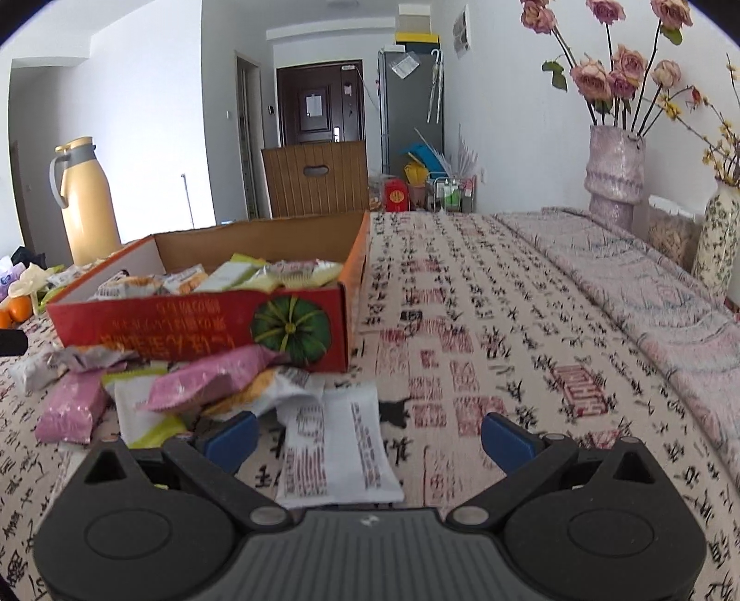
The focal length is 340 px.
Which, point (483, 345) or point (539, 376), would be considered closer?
point (539, 376)

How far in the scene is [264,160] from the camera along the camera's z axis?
1085 millimetres

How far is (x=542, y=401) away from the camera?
212 mm

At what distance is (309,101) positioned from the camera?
12.592ft

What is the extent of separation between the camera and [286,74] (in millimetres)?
3591

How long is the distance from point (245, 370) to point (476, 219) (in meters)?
0.610

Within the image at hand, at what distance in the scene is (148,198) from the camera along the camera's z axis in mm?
2415

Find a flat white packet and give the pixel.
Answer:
(338, 453)

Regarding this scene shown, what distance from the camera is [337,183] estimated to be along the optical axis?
1.183 m

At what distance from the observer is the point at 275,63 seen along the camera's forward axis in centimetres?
346.1

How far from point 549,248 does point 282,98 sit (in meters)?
4.778

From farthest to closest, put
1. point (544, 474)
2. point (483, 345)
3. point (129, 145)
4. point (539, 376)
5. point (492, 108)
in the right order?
point (129, 145) → point (492, 108) → point (483, 345) → point (539, 376) → point (544, 474)

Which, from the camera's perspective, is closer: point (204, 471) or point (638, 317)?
point (204, 471)

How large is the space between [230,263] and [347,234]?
0.478 feet

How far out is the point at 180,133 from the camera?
2.155 metres

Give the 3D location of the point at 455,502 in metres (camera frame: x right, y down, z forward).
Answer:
(0.042, 0.085, 0.155)

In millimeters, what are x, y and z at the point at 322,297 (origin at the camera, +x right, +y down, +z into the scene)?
(-31, -23, 213)

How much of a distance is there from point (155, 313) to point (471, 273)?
0.340 m
